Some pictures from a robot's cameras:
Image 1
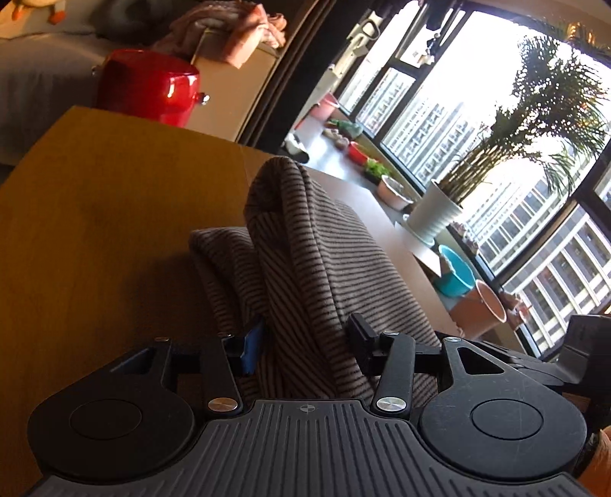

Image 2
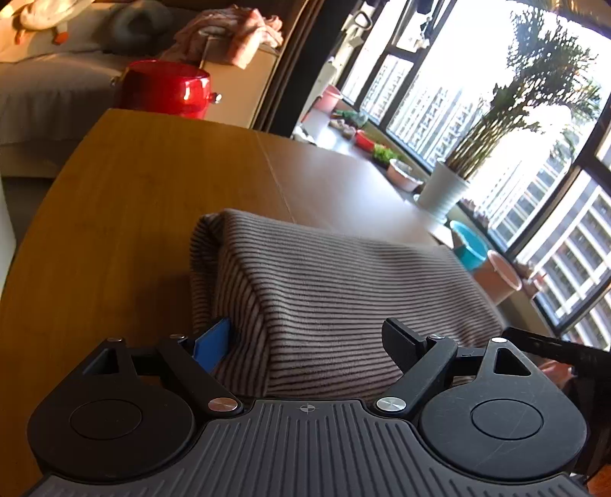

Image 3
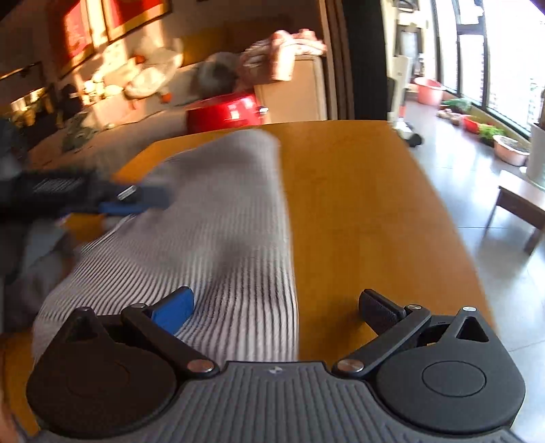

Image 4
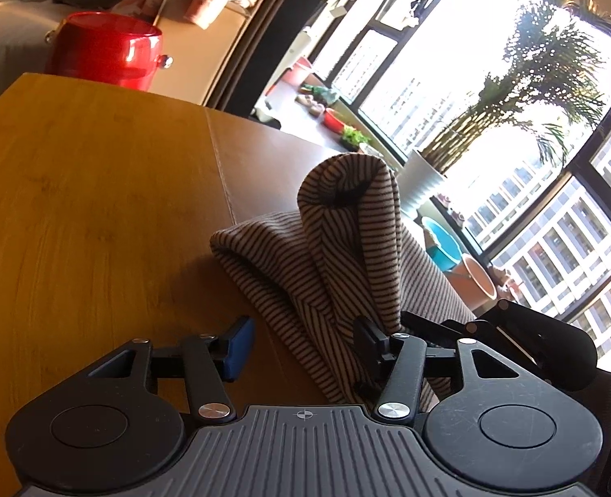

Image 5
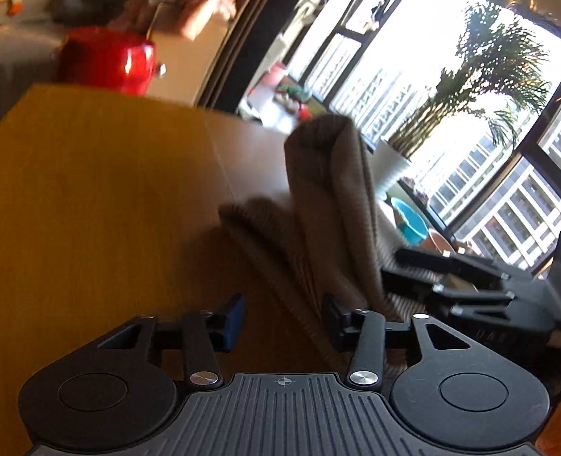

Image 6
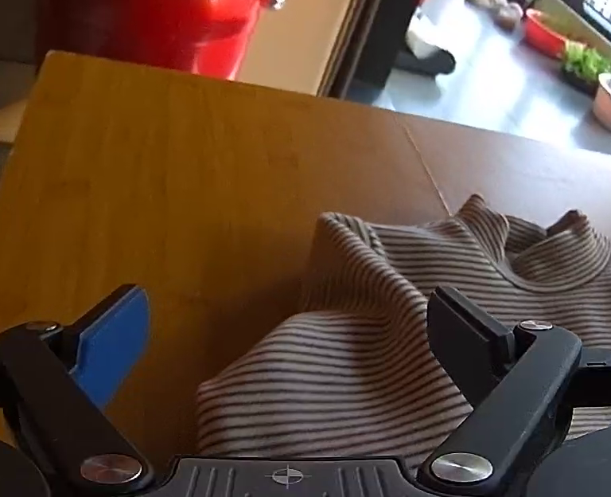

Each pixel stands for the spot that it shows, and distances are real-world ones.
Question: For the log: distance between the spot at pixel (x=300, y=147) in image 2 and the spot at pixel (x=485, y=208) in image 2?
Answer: 203.4 cm.

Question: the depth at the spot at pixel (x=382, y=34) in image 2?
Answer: 290.3 cm.

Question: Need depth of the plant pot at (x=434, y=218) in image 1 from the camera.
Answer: 183.1 cm.

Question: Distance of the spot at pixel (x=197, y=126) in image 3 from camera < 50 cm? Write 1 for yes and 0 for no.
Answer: 0

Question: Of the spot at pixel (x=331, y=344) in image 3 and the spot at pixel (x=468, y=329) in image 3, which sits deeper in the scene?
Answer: The spot at pixel (x=331, y=344) in image 3.

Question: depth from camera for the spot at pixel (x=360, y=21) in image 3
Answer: 92.9 cm.

